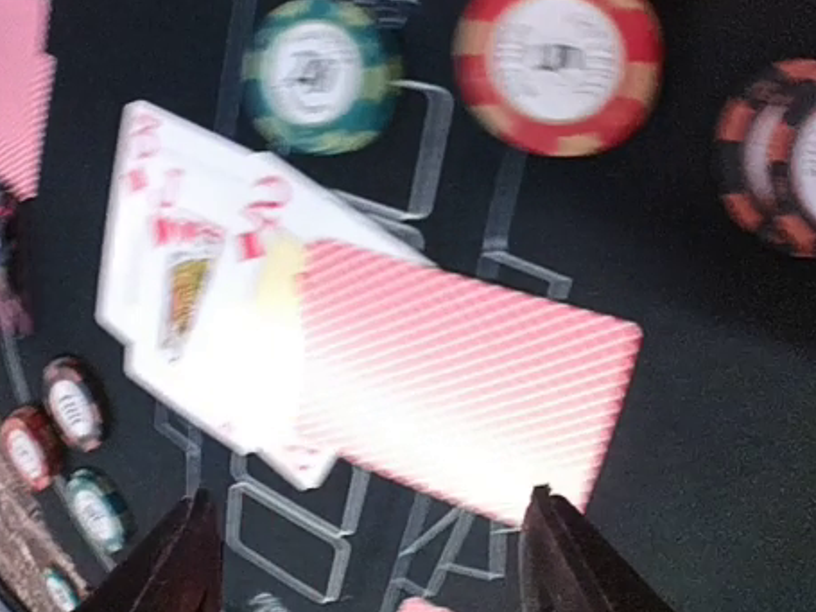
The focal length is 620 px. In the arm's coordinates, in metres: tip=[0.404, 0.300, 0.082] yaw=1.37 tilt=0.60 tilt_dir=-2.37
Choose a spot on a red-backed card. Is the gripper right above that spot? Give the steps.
Red-backed card: pixel (467, 379)
Going straight down, the gripper lands at: (493, 398)
Offset right in the picture ≈ -0.007 m
Offset up in the picture ≈ 0.004 m
Picture right, in the arm's axes = (cos(yaw), sin(yaw)) = (cos(1.37), sin(1.37)) = (0.199, 0.980)
Picture up, in the arm's axes = (-sin(yaw), cos(yaw)) = (-0.980, 0.199)
Move = offset right × picture right + offset up × picture up = -0.007 × (0.199, 0.980) + 0.004 × (-0.980, 0.199) = (-0.005, -0.006) m
Goal = tip + move = (0.404, 0.300) + (-0.005, -0.006) = (0.399, 0.294) m
Length of the move = √((-0.005)² + (-0.006)²) = 0.008 m
Lined up (within 0.02 m)? 0.008 < 0.02, so yes
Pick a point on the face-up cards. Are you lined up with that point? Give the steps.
Face-up cards: pixel (198, 271)
Going straight down, the gripper lands at: (493, 398)
Offset right in the picture ≈ -0.098 m
Offset up in the picture ≈ 0.022 m
Picture right, in the arm's axes = (cos(yaw), sin(yaw)) = (cos(1.37), sin(1.37)) = (0.199, 0.980)
Picture up, in the arm's axes = (-sin(yaw), cos(yaw)) = (-0.980, 0.199)
Move = offset right × picture right + offset up × picture up = -0.098 × (0.199, 0.980) + 0.022 × (-0.980, 0.199) = (-0.041, -0.092) m
Goal = tip + move = (0.404, 0.300) + (-0.041, -0.092) = (0.363, 0.208) m
Length of the move = √((-0.041)² + (-0.092)²) = 0.101 m
Lined up (within 0.02 m)? 0.101 ≥ 0.02, so no
